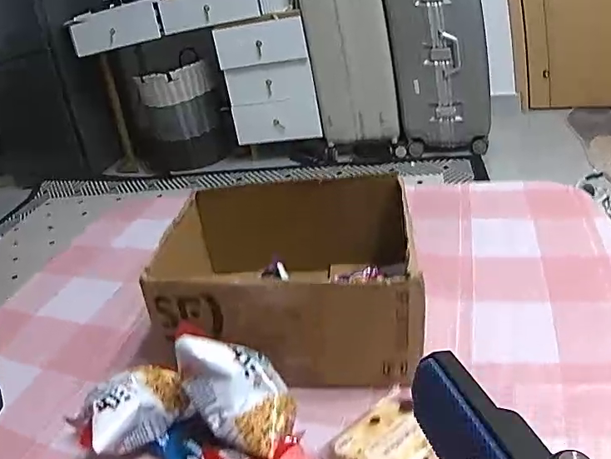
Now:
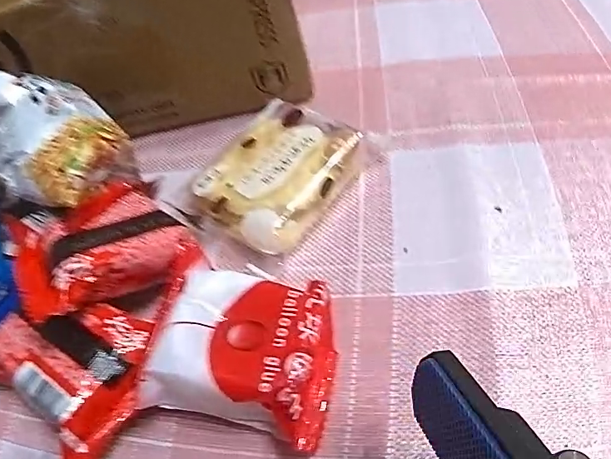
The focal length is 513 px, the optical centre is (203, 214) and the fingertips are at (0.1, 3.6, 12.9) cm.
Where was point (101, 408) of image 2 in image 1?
out of view
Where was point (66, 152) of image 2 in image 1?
[268, 420]
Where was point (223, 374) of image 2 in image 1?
out of view
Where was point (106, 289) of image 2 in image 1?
out of view
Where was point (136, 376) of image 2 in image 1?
out of view
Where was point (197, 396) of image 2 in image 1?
out of view
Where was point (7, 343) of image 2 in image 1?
out of view
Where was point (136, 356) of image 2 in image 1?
out of view
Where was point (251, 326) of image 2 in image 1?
out of view
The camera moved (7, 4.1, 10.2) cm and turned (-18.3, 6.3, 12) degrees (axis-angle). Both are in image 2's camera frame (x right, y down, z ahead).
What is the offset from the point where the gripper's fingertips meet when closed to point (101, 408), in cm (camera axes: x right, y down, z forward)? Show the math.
Same point in image 1: out of view, so can't triangulate
Depth by eye ≈ 16.3 cm
Right of the camera ≈ -3.4 cm
Down from the camera ≈ 6.6 cm
From the fingertips = (right, down, depth) - fingertips = (-3.4, 6.6, 16.3) - (0.1, 3.6, 12.9) = (-3.5, 3.0, 3.4) cm
Would the fingertips close on that exact spot? no
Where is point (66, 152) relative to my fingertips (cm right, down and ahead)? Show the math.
Same point in image 1: (268, 420)
Lens distortion: too large to triangulate
Depth by eye ≈ 18.5 cm
Right of the camera ≈ -5.1 cm
Down from the camera ≈ -2.3 cm
From the fingertips = (right, down, depth) - fingertips = (-5.1, -2.3, 18.5) - (0.1, 3.6, 12.9) = (-5.2, -5.9, 5.6) cm
Would the fingertips close on that exact spot? no
